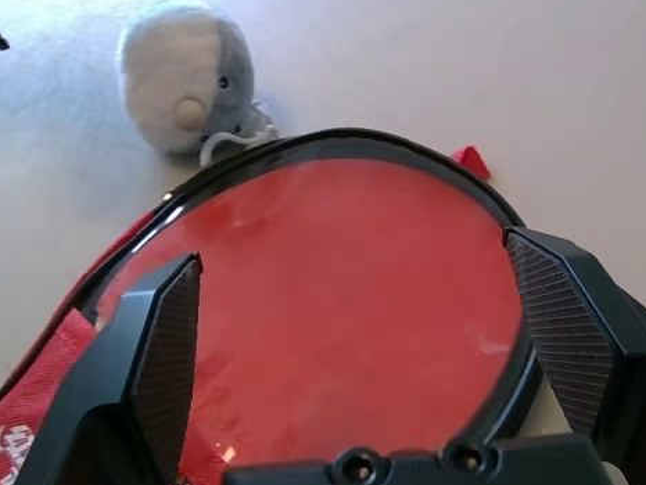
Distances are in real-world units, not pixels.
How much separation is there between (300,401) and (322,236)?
6.8 cm

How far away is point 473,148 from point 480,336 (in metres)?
0.101

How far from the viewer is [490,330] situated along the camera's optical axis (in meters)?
0.187

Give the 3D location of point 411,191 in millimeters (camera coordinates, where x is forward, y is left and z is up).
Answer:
(230, -37, 22)

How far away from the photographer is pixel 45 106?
31.9 centimetres

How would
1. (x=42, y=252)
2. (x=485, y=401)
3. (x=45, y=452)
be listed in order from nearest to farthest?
(x=45, y=452) → (x=485, y=401) → (x=42, y=252)

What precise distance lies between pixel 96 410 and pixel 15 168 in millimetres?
251

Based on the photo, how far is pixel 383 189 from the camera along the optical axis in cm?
23.3

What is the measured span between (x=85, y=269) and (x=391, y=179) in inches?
5.48

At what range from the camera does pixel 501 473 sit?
6.2cm

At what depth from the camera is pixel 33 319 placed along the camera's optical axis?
23.1 cm

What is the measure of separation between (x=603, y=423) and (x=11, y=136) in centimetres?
31.9

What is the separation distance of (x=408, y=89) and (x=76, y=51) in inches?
8.37

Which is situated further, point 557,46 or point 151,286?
point 557,46

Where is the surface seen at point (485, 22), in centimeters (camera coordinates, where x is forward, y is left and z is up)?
(32.3, -9.9, 13.4)

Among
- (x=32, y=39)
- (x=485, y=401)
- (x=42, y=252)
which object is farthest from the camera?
(x=32, y=39)

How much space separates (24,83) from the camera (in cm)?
33.4

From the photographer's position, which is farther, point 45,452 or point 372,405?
point 372,405

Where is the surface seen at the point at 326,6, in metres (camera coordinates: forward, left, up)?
(0.351, -0.002, 0.154)

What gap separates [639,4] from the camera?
12.48 inches

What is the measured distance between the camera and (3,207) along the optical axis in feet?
0.897

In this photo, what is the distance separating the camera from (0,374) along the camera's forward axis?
8.52 inches

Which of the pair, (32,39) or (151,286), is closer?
(151,286)
